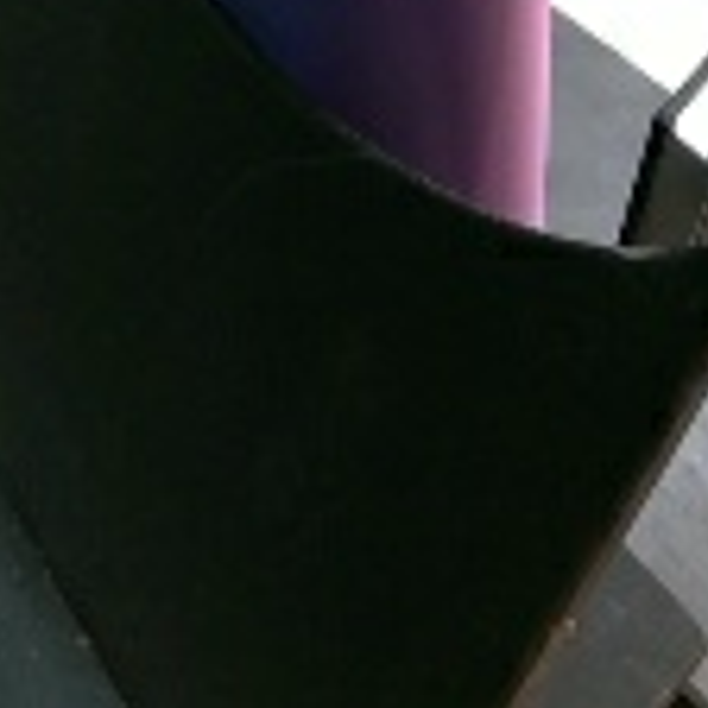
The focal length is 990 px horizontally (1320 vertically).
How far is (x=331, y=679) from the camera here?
0.355ft

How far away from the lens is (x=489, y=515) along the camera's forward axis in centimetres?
10.2

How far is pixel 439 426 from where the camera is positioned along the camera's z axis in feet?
0.345

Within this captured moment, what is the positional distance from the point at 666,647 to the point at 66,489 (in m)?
0.112

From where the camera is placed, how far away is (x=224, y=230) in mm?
121

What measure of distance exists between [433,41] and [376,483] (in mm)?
44

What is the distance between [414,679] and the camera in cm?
10.4

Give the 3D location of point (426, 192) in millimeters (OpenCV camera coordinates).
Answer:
(8, -13, 109)

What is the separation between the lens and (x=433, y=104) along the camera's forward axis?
0.130 m

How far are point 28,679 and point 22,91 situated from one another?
0.066 m

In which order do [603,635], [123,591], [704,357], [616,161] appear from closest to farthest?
[704,357]
[123,591]
[603,635]
[616,161]

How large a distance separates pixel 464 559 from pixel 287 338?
0.094 feet

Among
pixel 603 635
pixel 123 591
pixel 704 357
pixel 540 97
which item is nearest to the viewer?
pixel 704 357

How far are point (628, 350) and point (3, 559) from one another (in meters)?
0.078

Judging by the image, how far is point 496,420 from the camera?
0.102m

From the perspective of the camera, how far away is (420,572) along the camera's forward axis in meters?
0.105

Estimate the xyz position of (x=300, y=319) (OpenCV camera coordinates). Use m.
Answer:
(-0.006, -0.003, 0.115)

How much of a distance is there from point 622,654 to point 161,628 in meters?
0.096

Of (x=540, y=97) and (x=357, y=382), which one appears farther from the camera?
(x=540, y=97)

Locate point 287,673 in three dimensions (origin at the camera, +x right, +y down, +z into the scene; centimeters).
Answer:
(-0.7, 2.7, 11.1)

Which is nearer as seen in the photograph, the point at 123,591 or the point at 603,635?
the point at 123,591

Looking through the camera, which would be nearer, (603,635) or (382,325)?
(382,325)

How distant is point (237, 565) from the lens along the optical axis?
0.379 feet
